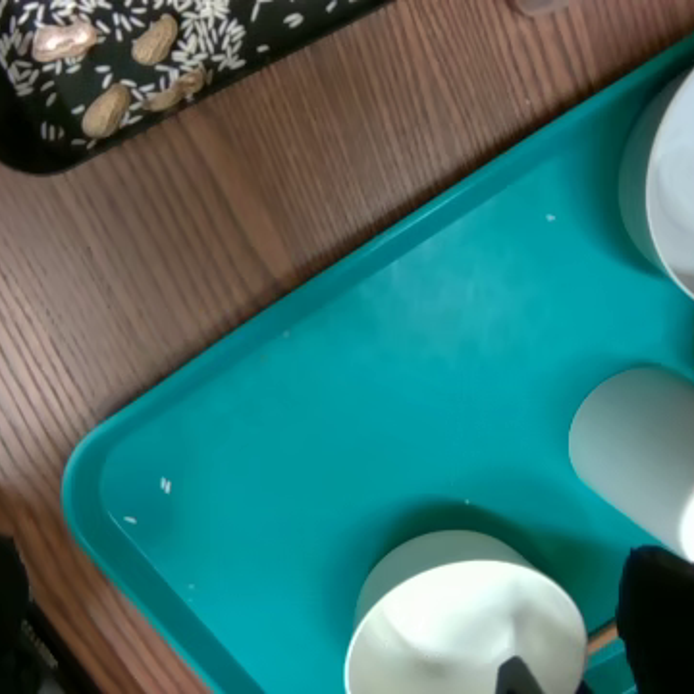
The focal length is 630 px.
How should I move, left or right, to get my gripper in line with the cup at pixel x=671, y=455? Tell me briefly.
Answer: Going by the photo, right.
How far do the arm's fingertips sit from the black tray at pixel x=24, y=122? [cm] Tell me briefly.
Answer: approx 24.8 centimeters
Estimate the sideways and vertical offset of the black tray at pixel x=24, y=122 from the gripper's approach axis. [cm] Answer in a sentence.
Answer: Move the gripper 12.8 centimeters left and 4.2 centimeters up.
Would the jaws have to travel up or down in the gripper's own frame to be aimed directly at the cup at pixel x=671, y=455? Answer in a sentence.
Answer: In the tool frame, the vertical direction toward the cup at pixel x=671, y=455 is down.
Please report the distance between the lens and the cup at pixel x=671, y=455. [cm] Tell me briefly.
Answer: Depth: 25.8 centimeters.
